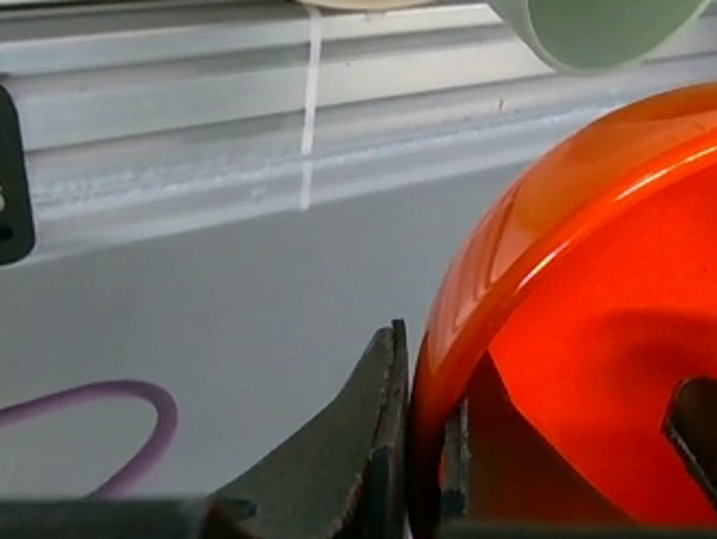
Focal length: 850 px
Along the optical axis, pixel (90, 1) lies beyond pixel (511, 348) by 11.8 cm.
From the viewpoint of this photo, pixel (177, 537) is 3.5 cm away.
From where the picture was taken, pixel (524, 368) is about 16.2 cm away.
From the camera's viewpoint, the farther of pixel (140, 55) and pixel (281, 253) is pixel (281, 253).
